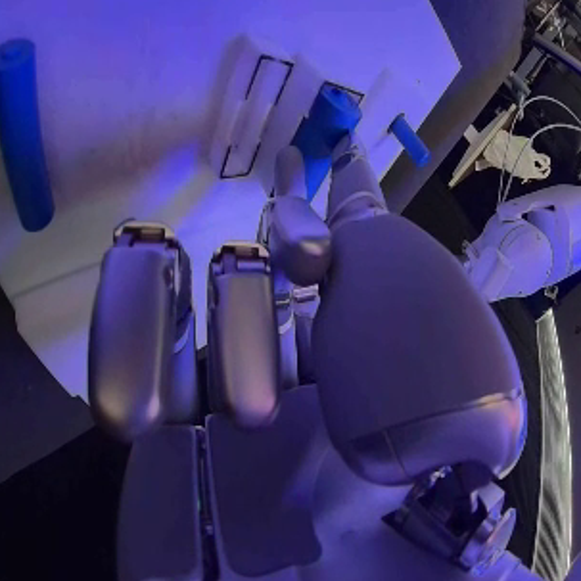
the spot at (428, 119) observed depth (mm) = 272
the spot at (539, 348) distance from viewpoint (mm) = 1657
depth to the spot at (271, 56) (mm) = 81
farthest of the spot at (219, 23) and the spot at (493, 127) = spot at (493, 127)
line length the spot at (539, 348) to the spot at (488, 4) (mm) = 2655
range to the spot at (541, 248) (mm) = 227
